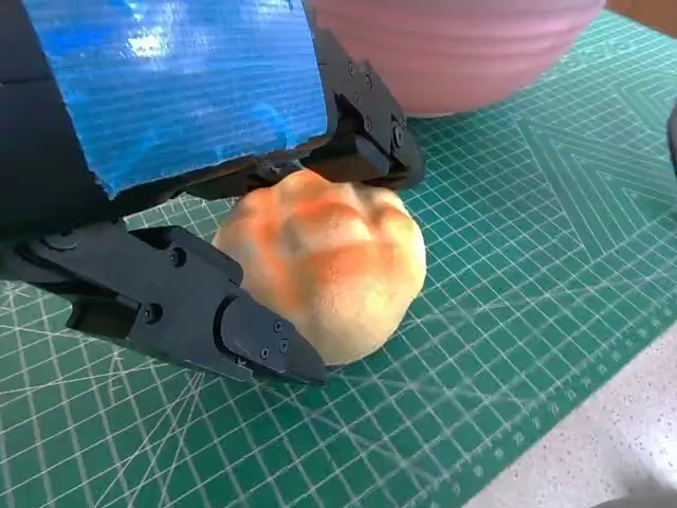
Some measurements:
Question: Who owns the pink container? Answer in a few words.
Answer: I can't tell from the photo.

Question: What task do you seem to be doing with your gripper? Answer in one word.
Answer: Grasping

Question: Could you estimate how far the bun at (324, 258) is from the camera (centimeters)? A rough figure will do.
Answer: 12cm

Question: At what distance from the camera does the bowl at (456, 53) appear (centimeters)? A rough figure will do.
Answer: 18cm

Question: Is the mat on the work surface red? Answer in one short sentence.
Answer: No, the mat is green.

